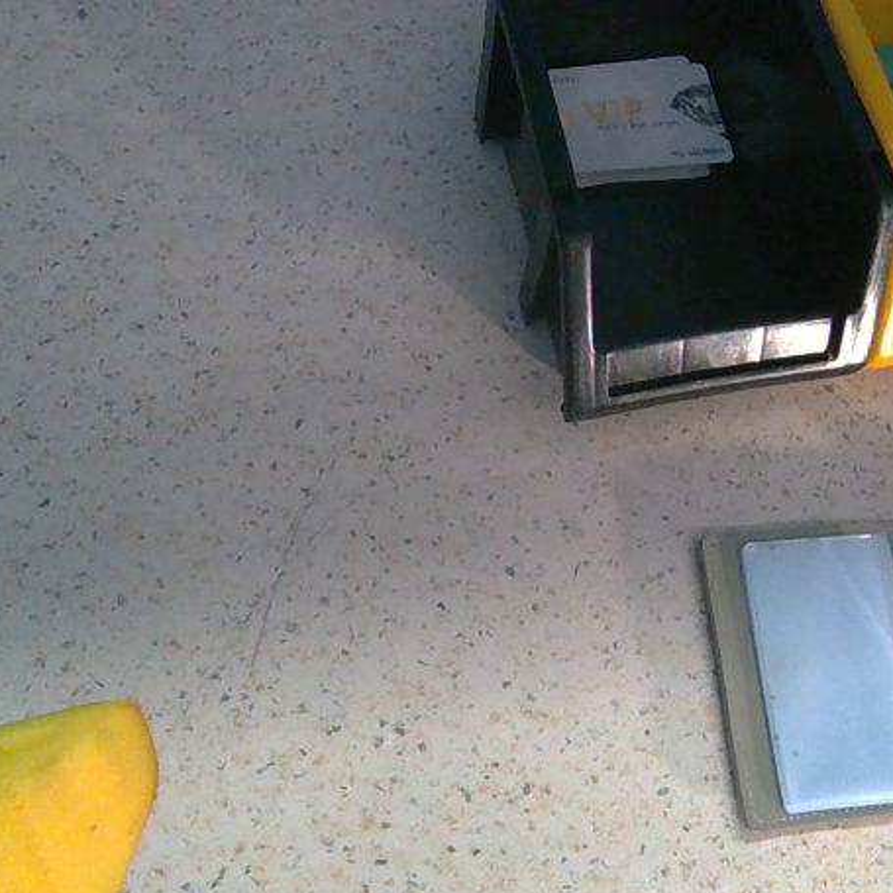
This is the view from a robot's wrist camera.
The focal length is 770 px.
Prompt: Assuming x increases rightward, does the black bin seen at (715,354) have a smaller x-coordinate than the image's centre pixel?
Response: no

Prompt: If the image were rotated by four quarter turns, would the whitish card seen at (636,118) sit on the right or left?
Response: right

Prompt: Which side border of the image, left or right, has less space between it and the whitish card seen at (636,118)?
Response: right

